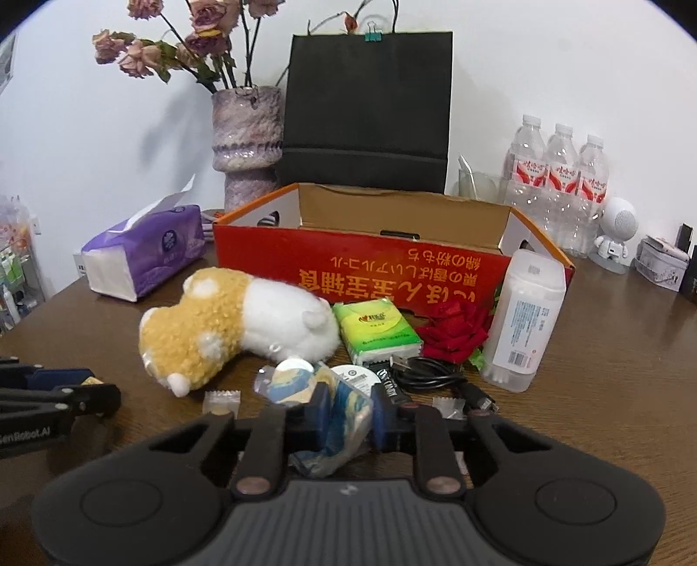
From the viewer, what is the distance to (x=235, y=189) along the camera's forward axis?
1.670 ft

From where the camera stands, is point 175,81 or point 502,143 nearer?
point 502,143

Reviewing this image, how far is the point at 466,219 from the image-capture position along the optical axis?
433mm

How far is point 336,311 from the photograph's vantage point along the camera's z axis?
0.254m

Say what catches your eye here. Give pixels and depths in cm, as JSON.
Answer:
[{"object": "crumpled blue-and-yellow packet", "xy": [344, 429], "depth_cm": 11.3}, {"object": "green tissue pack", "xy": [377, 331], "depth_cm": 22.8}]

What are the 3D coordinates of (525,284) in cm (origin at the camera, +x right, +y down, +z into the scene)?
(10.6, -1.8, 17.6)

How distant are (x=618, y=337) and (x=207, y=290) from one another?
392mm

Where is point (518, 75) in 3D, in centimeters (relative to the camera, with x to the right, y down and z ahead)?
(28.8, -40.8, 38.5)

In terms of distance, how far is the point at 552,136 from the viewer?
42.0 centimetres

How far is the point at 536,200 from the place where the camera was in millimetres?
447

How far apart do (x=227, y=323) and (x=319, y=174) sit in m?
0.344

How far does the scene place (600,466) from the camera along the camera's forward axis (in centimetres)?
5.0

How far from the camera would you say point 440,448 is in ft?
0.230

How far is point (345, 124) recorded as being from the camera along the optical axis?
41.8 centimetres

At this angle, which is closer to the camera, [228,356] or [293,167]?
[228,356]

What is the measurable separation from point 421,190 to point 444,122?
0.108 metres

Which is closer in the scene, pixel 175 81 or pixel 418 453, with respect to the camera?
pixel 418 453

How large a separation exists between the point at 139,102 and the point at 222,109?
402 millimetres
